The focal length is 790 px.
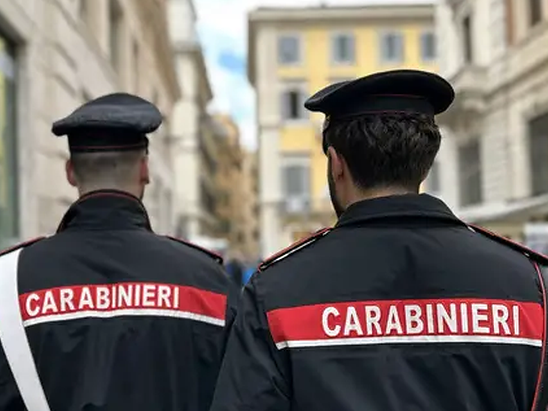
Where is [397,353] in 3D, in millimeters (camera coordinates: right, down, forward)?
(267, 320, 1713)

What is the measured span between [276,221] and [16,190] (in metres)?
38.0

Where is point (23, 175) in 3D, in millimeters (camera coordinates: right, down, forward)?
(-3140, -377, 9784)

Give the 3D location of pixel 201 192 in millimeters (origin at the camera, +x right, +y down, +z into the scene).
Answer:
(-4953, -906, 54126)

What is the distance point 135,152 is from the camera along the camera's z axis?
2400mm

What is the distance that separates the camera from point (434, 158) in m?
1.89

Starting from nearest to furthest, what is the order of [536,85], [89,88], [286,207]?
[89,88], [536,85], [286,207]

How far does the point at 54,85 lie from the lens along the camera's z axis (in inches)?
433

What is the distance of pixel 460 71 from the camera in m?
23.9

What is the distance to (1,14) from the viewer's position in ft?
28.7

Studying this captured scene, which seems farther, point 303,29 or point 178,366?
point 303,29

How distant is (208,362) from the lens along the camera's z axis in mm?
2268

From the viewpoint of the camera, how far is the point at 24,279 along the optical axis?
2165 mm

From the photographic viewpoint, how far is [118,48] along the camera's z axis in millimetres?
18555

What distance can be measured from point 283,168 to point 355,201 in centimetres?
4559

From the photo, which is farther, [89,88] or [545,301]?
[89,88]

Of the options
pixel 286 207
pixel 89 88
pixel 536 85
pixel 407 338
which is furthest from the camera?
pixel 286 207

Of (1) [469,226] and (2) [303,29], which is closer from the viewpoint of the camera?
(1) [469,226]

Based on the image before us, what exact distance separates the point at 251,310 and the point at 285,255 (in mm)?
153

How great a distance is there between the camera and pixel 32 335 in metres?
2.11

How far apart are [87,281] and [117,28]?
56.8ft

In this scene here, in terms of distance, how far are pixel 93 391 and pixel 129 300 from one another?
27cm

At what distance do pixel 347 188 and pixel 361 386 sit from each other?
1.48 ft
